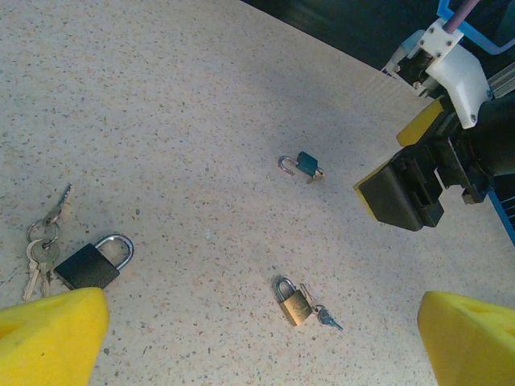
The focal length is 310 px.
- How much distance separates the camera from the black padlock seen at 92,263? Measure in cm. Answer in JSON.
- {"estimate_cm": 21.7}
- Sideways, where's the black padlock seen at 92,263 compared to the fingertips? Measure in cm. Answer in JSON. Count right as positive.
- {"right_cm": -11.8}
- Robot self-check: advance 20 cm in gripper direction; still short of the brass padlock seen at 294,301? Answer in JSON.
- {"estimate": false}
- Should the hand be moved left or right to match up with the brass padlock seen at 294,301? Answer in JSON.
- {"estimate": "right"}
